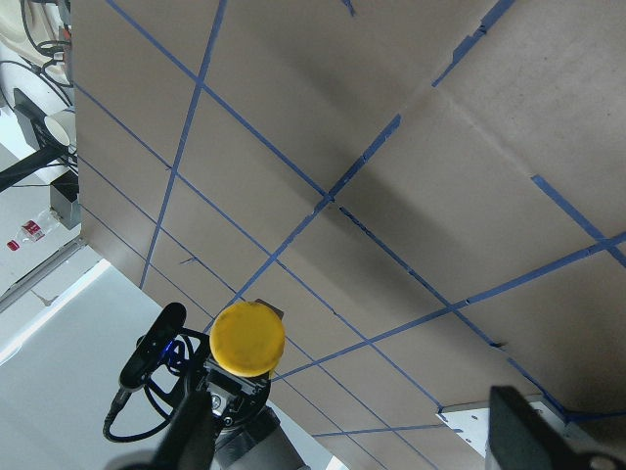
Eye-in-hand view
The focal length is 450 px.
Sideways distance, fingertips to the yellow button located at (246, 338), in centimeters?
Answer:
6 to the left
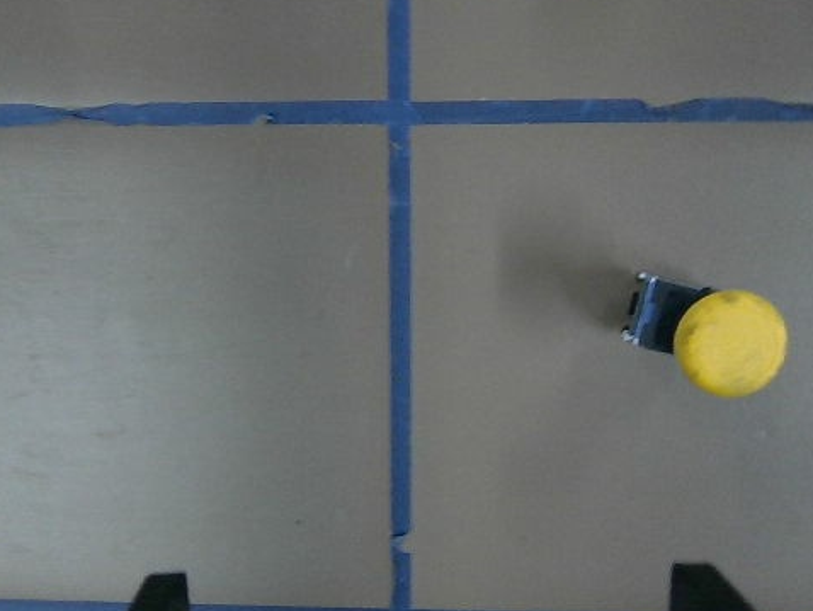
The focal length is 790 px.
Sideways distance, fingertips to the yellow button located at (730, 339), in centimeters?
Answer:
12 to the right
